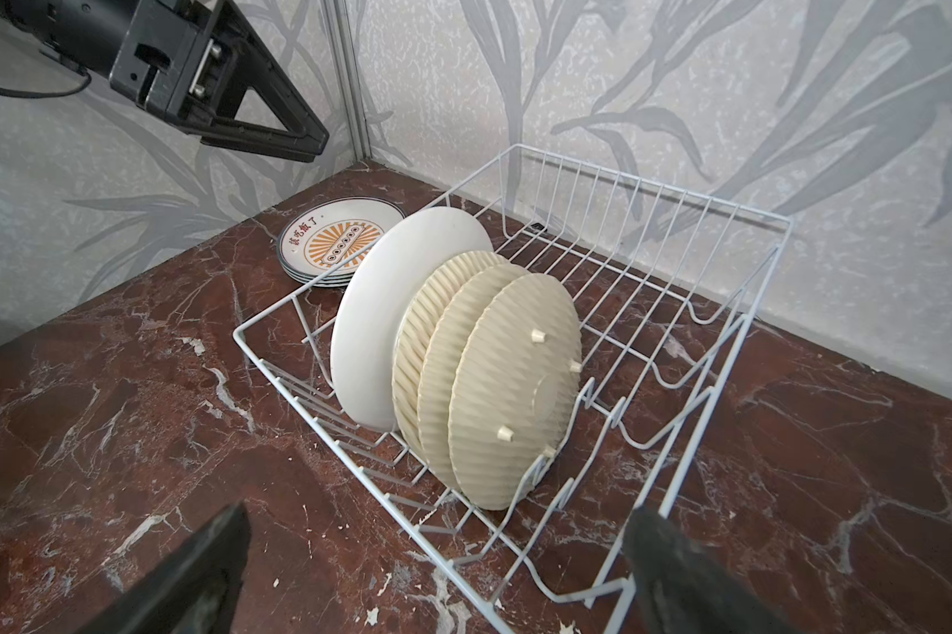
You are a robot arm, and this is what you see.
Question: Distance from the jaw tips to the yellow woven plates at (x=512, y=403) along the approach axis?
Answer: 14.8 cm

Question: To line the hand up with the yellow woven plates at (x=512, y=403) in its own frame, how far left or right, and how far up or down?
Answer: Right: 5.4 cm, down: 8.9 cm

